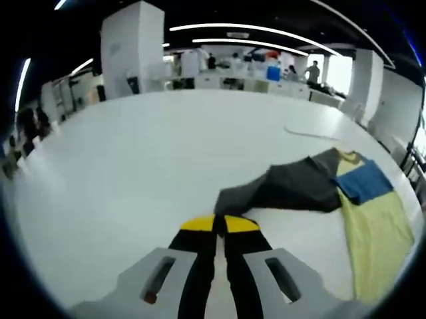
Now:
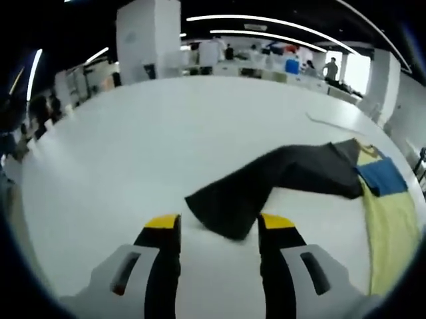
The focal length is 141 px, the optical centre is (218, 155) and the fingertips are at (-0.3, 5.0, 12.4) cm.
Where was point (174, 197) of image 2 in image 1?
[164, 213]
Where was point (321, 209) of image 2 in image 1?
[298, 225]
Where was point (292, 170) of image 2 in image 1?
[269, 190]
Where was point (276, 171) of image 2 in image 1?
[253, 191]
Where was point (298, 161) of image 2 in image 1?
[274, 181]
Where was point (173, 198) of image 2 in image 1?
[164, 215]
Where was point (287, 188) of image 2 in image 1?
[265, 208]
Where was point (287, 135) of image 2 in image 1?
[267, 150]
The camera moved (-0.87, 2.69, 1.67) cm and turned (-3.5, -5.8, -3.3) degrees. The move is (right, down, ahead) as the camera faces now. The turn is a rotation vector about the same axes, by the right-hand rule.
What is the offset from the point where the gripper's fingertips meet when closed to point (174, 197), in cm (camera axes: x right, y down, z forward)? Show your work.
In image 1: (164, 213)
Lens distortion: too large to triangulate
Depth: about 16.0 cm
Right of the camera: about -5.3 cm
Down from the camera: about 5.1 cm
From the fingertips = (right, down, depth) - fingertips = (-5.3, 5.1, 16.0) - (-0.3, 5.0, 12.4) = (-5.0, 0.1, 3.6) cm
Is that point where the fingertips would close? no
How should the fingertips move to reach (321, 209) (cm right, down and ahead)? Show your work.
In image 1: (298, 225)
Lens distortion: too large to triangulate
Depth: about 13.6 cm
Right of the camera: about 13.4 cm
Down from the camera: about 7.0 cm
From the fingertips = (right, down, depth) - fingertips = (13.4, 7.0, 13.6) - (-0.3, 5.0, 12.4) = (13.7, 2.0, 1.2) cm
Is that point where the fingertips would close? no
